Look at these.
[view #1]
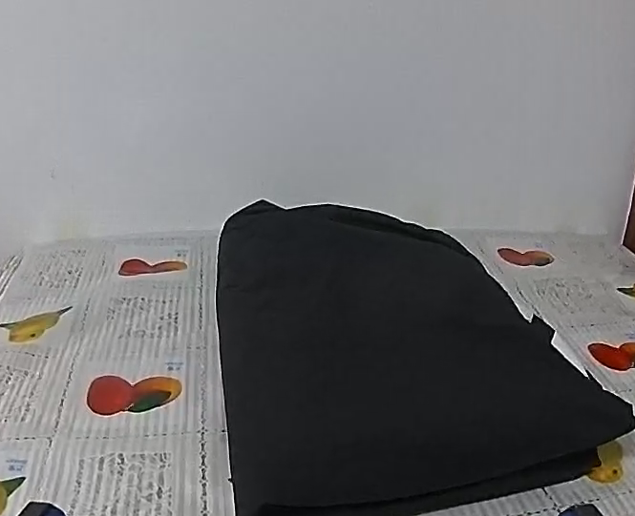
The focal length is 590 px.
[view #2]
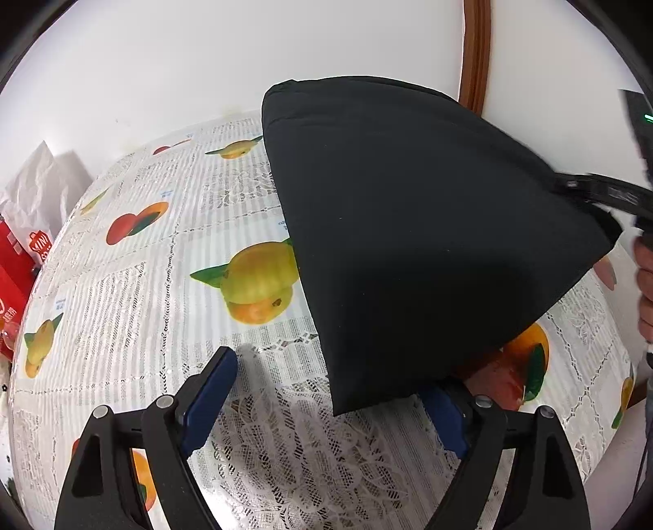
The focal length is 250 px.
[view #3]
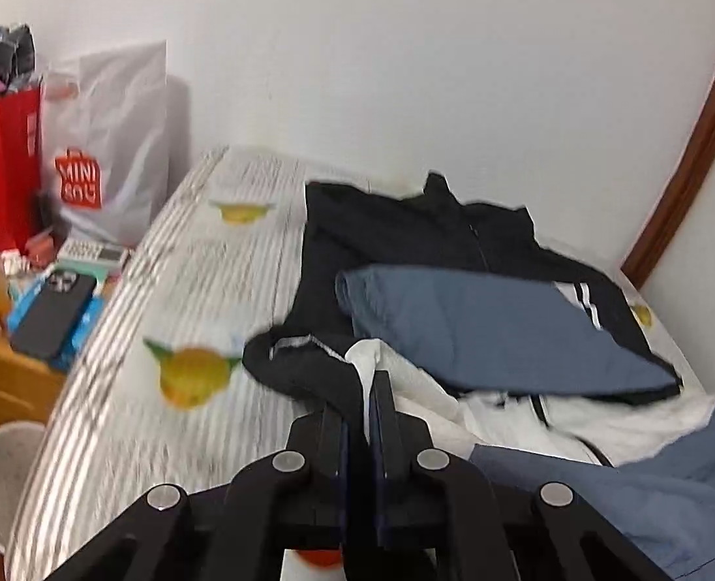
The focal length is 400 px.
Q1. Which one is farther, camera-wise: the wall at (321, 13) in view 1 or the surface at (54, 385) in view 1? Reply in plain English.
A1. The wall at (321, 13) in view 1, it's more distant.

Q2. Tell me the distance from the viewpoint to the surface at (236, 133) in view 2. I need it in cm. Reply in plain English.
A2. 34.9 cm from the camera.

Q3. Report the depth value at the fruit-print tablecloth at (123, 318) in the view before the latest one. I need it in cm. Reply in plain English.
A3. Its depth is about 13.6 cm.

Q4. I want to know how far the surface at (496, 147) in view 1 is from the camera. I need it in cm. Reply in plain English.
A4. The surface at (496, 147) in view 1 sits about 81.4 cm away.

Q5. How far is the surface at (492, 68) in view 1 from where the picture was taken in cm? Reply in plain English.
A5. It's 76.9 cm away.

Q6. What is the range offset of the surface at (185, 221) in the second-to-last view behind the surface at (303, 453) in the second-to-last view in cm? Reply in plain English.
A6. The surface at (185, 221) in the second-to-last view sits 10.6 cm further back.

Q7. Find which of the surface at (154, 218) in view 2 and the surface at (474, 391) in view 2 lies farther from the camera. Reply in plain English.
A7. The surface at (154, 218) in view 2 is more distant.

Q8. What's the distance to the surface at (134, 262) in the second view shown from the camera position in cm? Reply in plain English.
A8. Roughly 16.9 cm.

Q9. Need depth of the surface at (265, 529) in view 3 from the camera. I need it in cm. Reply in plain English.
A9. 5.8 cm from the camera.

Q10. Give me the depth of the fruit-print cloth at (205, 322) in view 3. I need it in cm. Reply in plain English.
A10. 32.1 cm, roughly.

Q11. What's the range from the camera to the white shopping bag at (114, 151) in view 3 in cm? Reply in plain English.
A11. 49.2 cm.

